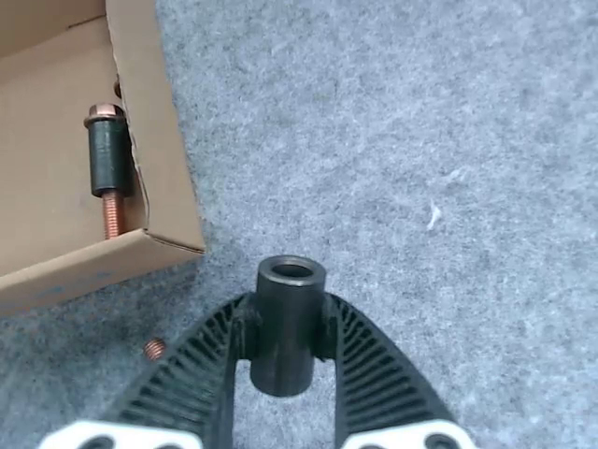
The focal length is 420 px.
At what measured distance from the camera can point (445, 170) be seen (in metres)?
0.185

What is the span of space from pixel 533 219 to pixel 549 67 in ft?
0.223

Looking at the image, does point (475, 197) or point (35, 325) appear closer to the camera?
point (475, 197)

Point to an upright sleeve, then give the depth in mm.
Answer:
(291, 282), 114 mm

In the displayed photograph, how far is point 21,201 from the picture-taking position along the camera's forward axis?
0.224 meters

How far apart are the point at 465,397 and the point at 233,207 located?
0.129 meters

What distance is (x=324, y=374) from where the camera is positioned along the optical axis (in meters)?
0.180

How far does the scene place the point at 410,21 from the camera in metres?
0.200

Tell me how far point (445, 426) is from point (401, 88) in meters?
0.157

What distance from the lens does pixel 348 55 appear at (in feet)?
0.667

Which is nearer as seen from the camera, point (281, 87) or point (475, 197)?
point (475, 197)

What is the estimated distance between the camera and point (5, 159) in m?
0.231

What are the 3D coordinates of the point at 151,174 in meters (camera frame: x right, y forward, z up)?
(-0.062, 0.166, 0.020)

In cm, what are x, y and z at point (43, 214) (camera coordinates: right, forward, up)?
(-13.8, 22.0, 0.5)

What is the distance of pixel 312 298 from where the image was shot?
116 mm

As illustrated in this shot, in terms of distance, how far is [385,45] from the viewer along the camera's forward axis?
20.1 cm

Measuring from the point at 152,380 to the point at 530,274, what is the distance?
14.8cm

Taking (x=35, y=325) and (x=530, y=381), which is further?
(x=35, y=325)
